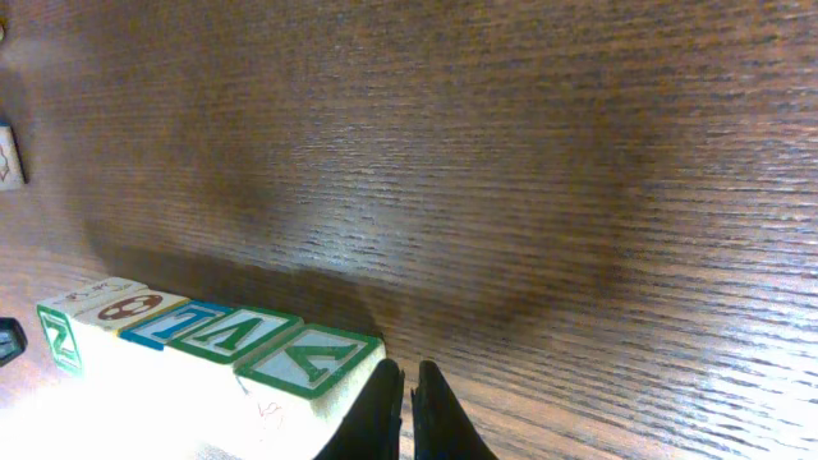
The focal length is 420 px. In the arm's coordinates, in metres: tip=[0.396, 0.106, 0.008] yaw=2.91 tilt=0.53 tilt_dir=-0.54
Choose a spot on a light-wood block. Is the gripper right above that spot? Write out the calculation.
Light-wood block: at (302, 381)
Going straight down, the gripper lands at: (434, 348)
Error right in the picture ~ -0.023 m
Error up in the picture ~ -0.002 m
Picture right, in the arm's axes = (cos(yaw), sin(yaw)) = (cos(2.91), sin(2.91)) = (-0.973, 0.230)
Picture up, in the arm's axes = (-sin(yaw), cos(yaw)) = (-0.230, -0.973)
Move = error right * picture right + error up * picture up = -0.023 * (-0.973, 0.230) + (-0.002) * (-0.230, -0.973) = (0.023, -0.003) m
New position = tip + move = (0.396, 0.106) + (0.023, -0.003) = (0.419, 0.103) m
Length of the move = sqrt(0.023**2 + (-0.003)**2) = 0.023 m
Lined up (within 0.02 m)? 0.023 >= 0.02, so no
